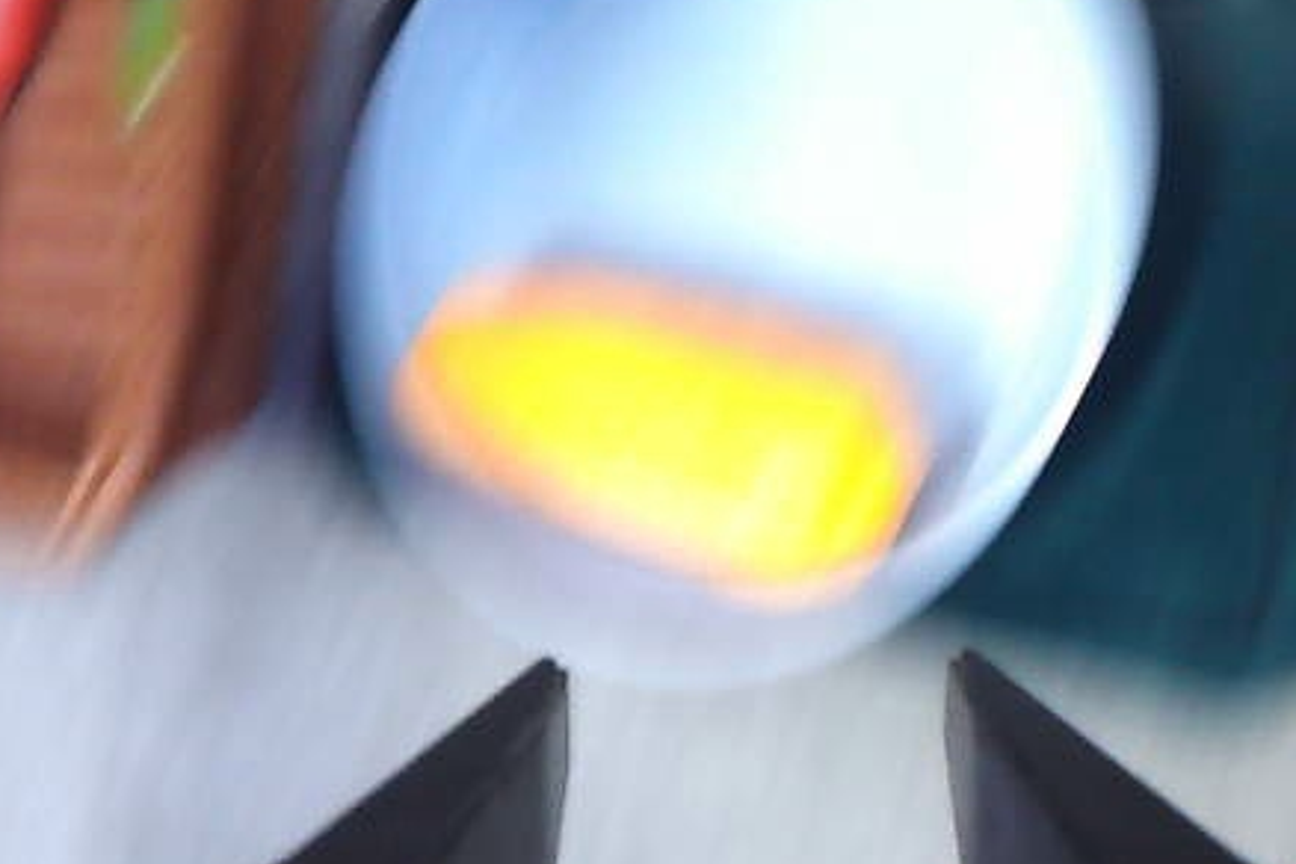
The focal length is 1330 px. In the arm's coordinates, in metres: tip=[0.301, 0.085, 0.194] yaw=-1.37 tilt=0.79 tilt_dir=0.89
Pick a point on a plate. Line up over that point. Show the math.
Plate: at (791, 28)
Where the gripper would land: (1204, 683)
Gap right in the image ≈ -0.083 m
Gap up in the image ≈ 0.149 m
Image right, in the arm's axes = (cos(yaw), sin(yaw)) = (cos(-1.37), sin(-1.37)) = (0.199, -0.980)
Image up, in the arm's axes = (-sin(yaw), cos(yaw)) = (0.980, 0.199)
Move = gap right × image right + gap up × image up = -0.083 × (0.199, -0.980) + 0.149 × (0.980, 0.199) = (0.130, 0.111) m
Target = tip + move = (0.301, 0.085) + (0.130, 0.111) = (0.431, 0.196) m
Distance to move = √(0.130² + 0.111²) = 0.171 m
Lined up before the move (within 0.02 m)? 0.171 ≥ 0.02, so no
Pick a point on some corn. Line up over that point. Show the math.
Corn: at (664, 427)
Where the gripper would land: (1204, 683)
Gap right in the image ≈ -0.093 m
Gap up in the image ≈ 0.049 m
Image right, in the arm's axes = (cos(yaw), sin(yaw)) = (cos(-1.37), sin(-1.37)) = (0.199, -0.980)
Image up, in the arm's axes = (-sin(yaw), cos(yaw)) = (0.980, 0.199)
Move = gap right × image right + gap up × image up = -0.093 × (0.199, -0.980) + 0.049 × (0.980, 0.199) = (0.030, 0.101) m
Target = tip + move = (0.301, 0.085) + (0.030, 0.101) = (0.331, 0.186) m
Distance to move = √(0.030² + 0.101²) = 0.105 m
Lined up before the move (within 0.02 m)? 0.105 ≥ 0.02, so no
